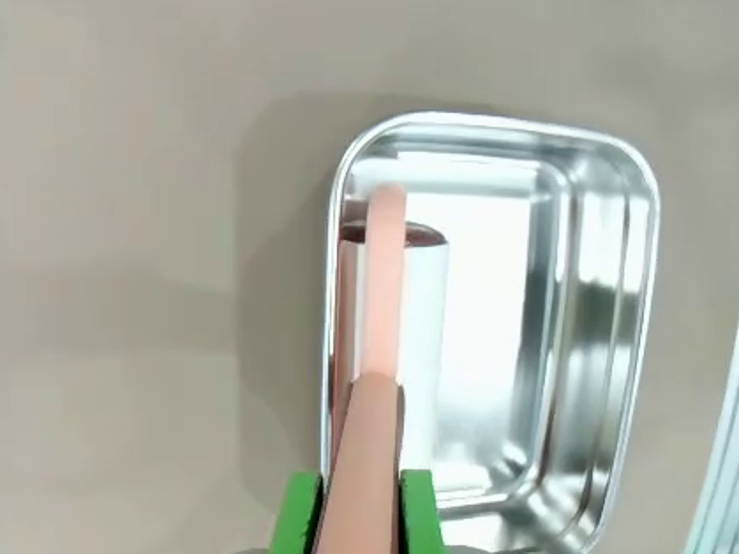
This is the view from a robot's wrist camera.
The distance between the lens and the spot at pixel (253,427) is 0.26 meters.
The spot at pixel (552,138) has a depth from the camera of 0.22 meters.
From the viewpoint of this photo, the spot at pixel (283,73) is 0.24 meters away.
